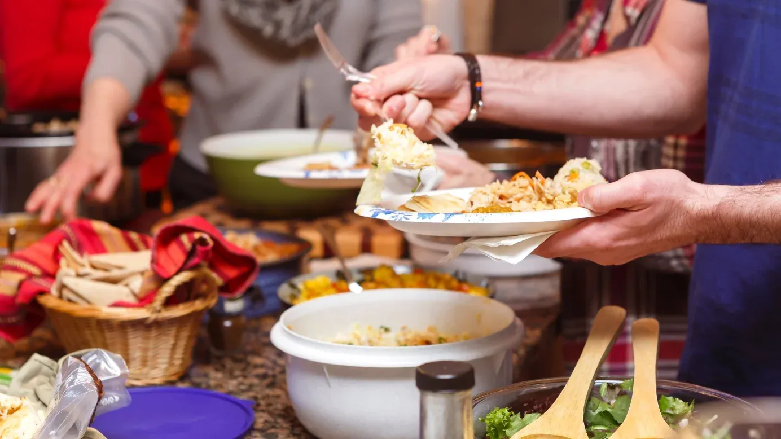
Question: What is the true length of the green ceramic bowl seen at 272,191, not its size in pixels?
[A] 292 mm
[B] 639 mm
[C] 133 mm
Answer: [A]

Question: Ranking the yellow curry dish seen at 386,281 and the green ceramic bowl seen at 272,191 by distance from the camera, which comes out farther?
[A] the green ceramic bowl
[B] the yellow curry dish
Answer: [A]

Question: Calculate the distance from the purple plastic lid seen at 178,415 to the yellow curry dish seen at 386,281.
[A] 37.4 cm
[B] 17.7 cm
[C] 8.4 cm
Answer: [A]

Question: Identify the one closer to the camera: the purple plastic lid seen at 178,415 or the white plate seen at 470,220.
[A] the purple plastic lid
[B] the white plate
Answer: [B]

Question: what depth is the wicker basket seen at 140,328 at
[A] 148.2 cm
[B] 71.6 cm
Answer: [A]

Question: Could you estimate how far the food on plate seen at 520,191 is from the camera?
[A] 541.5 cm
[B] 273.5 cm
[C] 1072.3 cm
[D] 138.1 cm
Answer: [D]

